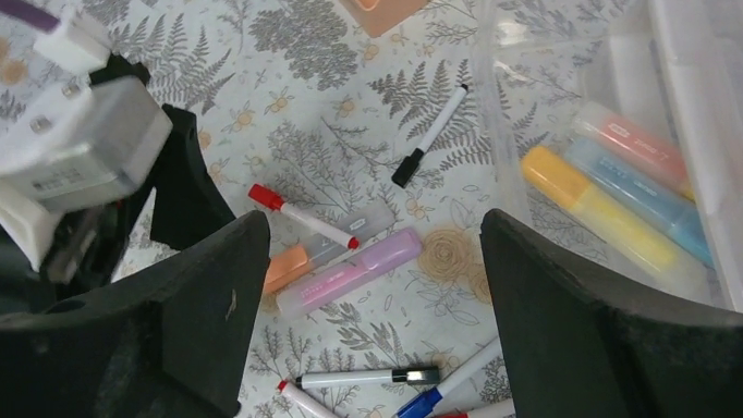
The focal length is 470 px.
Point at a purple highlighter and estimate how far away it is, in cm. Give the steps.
Pixel: (313, 292)
Edge pixels: (279, 309), (419, 238)
Apparent size = sqrt((419 - 279)^2 + (309 - 238)^2) = 157 px
Real size: about 11.9 cm
Distance = focal length * real size / apparent size = 470 * 11.9 / 157 = 35.6 cm
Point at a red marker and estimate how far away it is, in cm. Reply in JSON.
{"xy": [265, 195], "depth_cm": 38.5}
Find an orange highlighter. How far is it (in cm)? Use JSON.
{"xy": [370, 221], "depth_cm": 37.1}
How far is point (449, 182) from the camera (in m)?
0.386
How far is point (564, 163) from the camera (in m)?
0.287
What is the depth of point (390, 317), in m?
0.357
